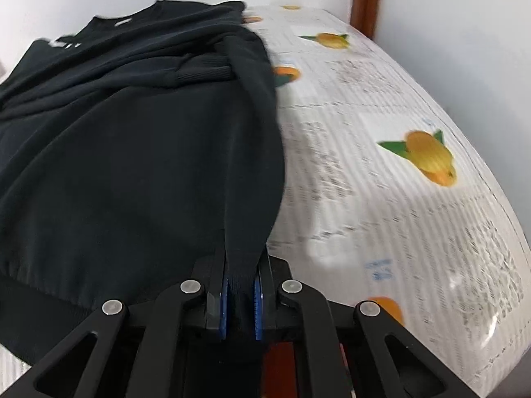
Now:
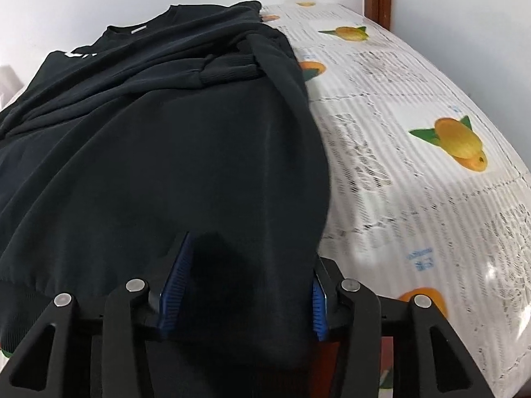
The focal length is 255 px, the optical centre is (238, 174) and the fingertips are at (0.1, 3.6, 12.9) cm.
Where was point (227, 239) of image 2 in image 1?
[187, 237]
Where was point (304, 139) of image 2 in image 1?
[265, 145]
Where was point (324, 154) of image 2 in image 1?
[283, 161]
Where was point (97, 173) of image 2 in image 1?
[73, 168]
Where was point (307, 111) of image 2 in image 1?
[273, 117]
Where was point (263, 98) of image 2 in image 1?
[233, 101]
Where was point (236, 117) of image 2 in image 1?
[206, 120]
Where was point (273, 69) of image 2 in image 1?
[245, 73]
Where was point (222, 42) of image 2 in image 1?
[201, 42]
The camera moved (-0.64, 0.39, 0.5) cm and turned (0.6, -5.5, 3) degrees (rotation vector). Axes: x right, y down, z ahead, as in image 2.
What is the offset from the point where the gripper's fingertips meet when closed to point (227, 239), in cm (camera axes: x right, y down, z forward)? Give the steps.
Match in image 1: (187, 237)
Lens distortion: small
With the camera's turn undone = (187, 237) rotated by (-0.6, 5.5, -3) degrees = (215, 241)
Parallax in x = 215 - 227 = -12 px
Pixels from centre = 215 - 238 = -23 px
Depth = (focal length * move right - pixels from centre * move ahead) / parallax = (255 * (-0.64) - (-23) * 0.5) / (-12) = (-163.2 - (-11.5)) / (-12) = -151.7 / (-12) = 12.6 cm
Right of the camera = (x - centre x) * depth / focal length = (227 - 238) * 12.6 / 255 = -0.5 cm
Down from the camera = (y - centre y) * depth / focal length = (239 - 174) * 12.6 / 255 = 3.2 cm
Offset = (right, down, depth) - fingertips = (-0.5, 3.2, 12.6) - (0.1, 3.6, 12.9) = (-0.6, -0.4, -0.3) cm
Between the fingers? yes
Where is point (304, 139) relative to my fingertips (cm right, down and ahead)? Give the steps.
Match in image 1: (265, 145)
Lens distortion: too large to triangulate
Estimated depth: about 14.5 cm
Right of the camera = (x - centre x) * depth / focal length = (304 - 238) * 14.5 / 255 = 3.8 cm
Down from the camera = (y - centre y) * depth / focal length = (139 - 174) * 14.5 / 255 = -2.0 cm
Offset = (right, down, depth) - fingertips = (3.8, -2.0, 14.5) - (0.1, 3.6, 12.9) = (3.7, -5.6, 1.6) cm
Between the fingers? no
